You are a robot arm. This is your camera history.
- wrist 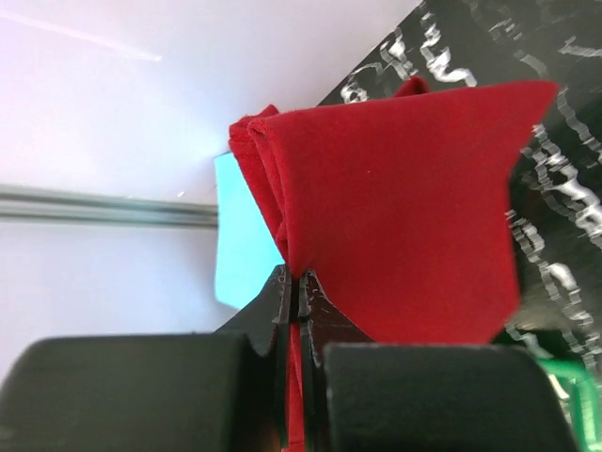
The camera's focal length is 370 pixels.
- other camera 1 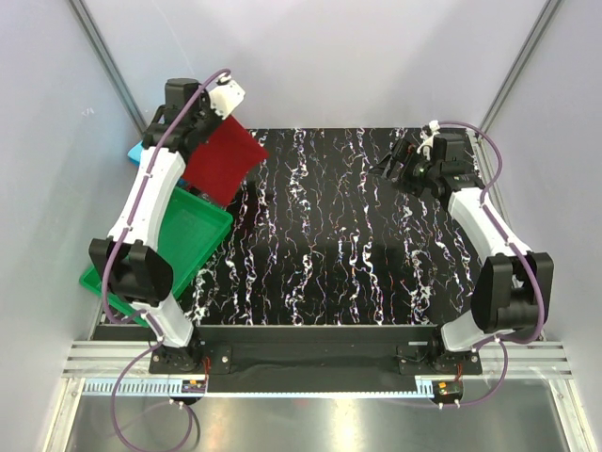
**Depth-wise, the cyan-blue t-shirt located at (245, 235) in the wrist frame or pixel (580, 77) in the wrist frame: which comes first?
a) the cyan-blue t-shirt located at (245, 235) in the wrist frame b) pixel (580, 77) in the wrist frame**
b

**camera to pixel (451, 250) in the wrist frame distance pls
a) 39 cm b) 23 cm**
b

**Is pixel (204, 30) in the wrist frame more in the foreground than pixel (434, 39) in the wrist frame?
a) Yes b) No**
a

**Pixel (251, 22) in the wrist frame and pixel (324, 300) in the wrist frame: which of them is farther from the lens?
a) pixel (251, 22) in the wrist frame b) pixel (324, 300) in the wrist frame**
a

